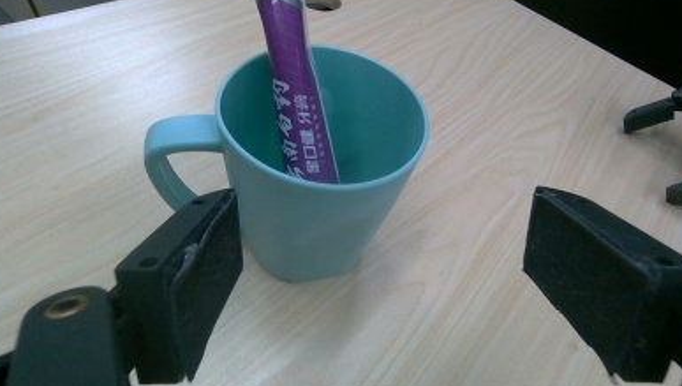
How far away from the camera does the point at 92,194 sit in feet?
0.750

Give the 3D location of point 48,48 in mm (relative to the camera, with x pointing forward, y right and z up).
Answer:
(295, -226, 112)

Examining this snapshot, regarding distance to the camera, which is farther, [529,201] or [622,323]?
[529,201]

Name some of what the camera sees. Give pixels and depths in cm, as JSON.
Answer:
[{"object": "shiny purple tube", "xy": [295, 89], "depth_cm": 15.1}, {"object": "smooth teal cup", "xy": [307, 228], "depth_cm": 15.9}]

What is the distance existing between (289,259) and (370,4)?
0.351 metres

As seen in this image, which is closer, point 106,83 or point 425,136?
point 425,136

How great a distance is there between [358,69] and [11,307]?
20.4 cm

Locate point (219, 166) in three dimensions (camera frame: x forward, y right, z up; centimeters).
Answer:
(25.9, -8.2, 1.8)

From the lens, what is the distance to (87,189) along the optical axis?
230 millimetres

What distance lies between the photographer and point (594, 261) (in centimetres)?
7.4

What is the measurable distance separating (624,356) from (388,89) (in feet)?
0.472

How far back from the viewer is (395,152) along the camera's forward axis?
19.0cm

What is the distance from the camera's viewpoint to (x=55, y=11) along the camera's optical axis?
1.379m

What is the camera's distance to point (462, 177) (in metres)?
0.291

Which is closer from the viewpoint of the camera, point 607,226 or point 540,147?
point 607,226

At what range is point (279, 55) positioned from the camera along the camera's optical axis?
0.475 feet

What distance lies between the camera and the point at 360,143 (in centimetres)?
21.3

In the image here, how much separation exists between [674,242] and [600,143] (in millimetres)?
104
